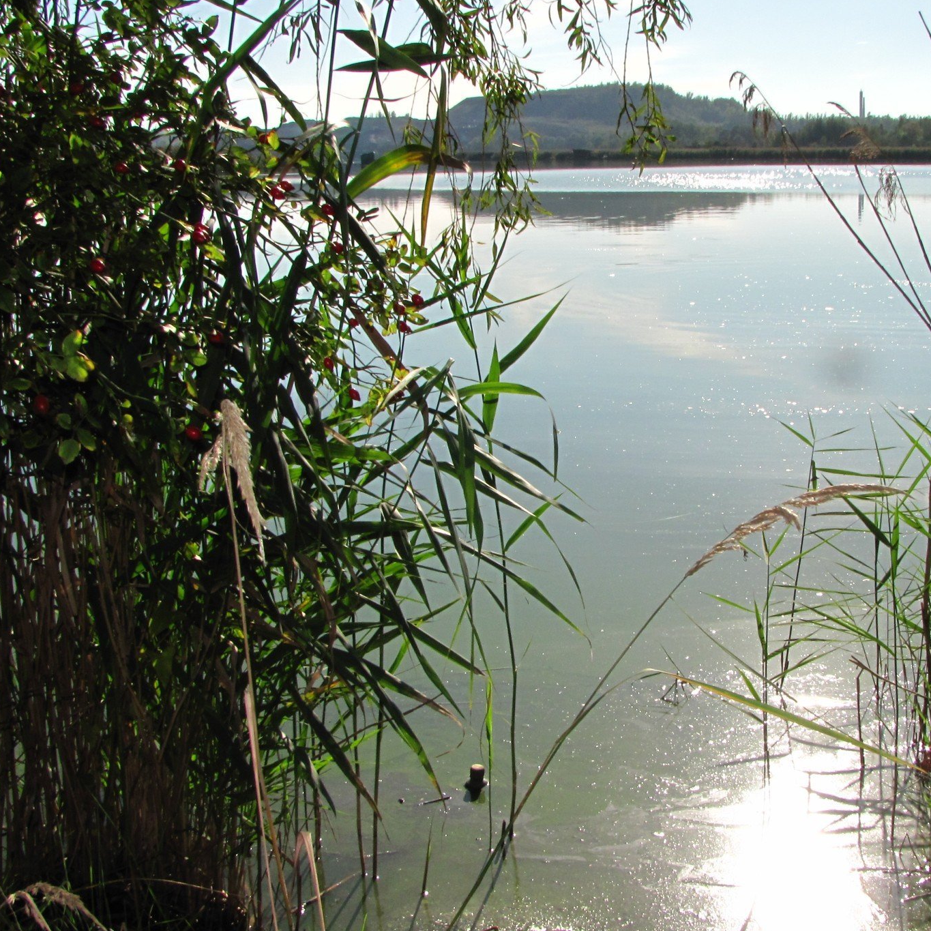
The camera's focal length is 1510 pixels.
What is the real-world size of the green leaf @ [788, 717] at its longest in m? Answer in a sentence.
=> Lengthwise, the green leaf @ [788, 717] comes in at around 0.41 m.
What's the z-distance of the dry grass stalk @ [789, 515] from the camera in m? Answer in a sentence.
=> Seen from the camera, the dry grass stalk @ [789, 515] lies at a depth of 2.22 m.
depth of the green leaf @ [788, 717]
Answer in m. Answer in a sentence.
=> The green leaf @ [788, 717] has a depth from the camera of 2.17 m.
Based on this photo, what's the distance between the dry grass stalk @ [789, 515] and the green leaf @ [788, 717] in m? Answer in a sentence.
=> A straight line from the dry grass stalk @ [789, 515] to the green leaf @ [788, 717] would be 0.30 m long.
